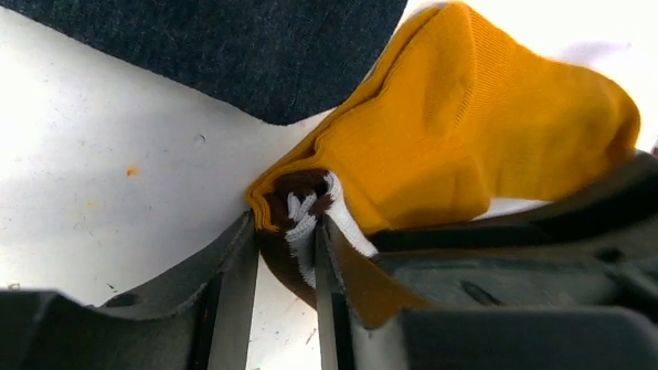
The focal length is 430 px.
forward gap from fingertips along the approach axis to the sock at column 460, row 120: 0.05 m
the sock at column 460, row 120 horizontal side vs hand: right
